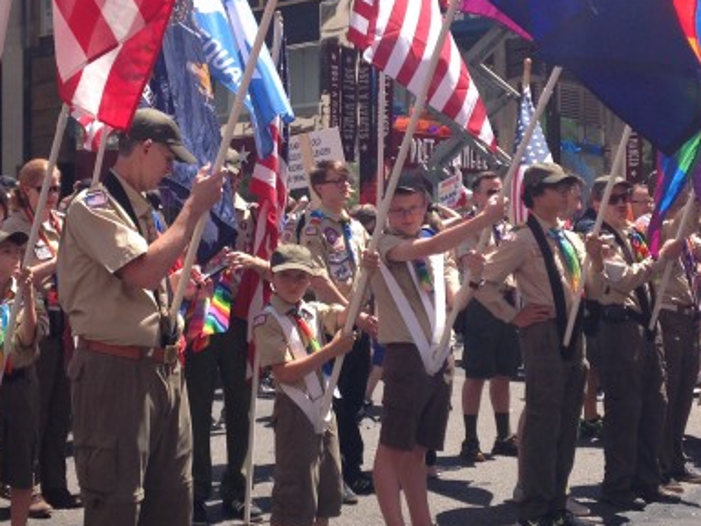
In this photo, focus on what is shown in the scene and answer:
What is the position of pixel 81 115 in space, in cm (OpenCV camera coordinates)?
(-111, -61, 496)

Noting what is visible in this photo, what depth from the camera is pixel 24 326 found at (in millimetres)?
6220

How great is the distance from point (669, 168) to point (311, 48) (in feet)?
49.3

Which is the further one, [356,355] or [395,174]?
[356,355]

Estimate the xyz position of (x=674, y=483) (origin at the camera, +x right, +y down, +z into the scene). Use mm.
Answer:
(2173, 1478, 8451)

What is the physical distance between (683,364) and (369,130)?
11.9 metres

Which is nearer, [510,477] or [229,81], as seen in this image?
[229,81]

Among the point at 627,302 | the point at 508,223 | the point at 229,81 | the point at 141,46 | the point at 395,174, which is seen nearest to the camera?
the point at 141,46

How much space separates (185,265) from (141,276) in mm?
468

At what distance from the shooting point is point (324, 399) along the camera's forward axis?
5.46 metres

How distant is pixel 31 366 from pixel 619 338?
3598 mm

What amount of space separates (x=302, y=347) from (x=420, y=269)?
112cm

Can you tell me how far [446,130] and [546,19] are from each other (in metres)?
13.7

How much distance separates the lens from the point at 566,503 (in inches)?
293

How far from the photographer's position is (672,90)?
5.11m

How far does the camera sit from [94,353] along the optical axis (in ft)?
14.9

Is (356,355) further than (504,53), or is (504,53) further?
(504,53)

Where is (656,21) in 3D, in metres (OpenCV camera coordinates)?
(1.23, -0.98, 5.00)

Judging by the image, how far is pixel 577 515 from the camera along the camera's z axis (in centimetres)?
742

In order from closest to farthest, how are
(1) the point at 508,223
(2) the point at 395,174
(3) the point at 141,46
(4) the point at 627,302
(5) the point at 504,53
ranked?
(3) the point at 141,46 → (2) the point at 395,174 → (4) the point at 627,302 → (1) the point at 508,223 → (5) the point at 504,53

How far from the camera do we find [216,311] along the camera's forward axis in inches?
295

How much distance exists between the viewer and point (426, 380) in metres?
6.31

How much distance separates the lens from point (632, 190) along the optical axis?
29.6 ft
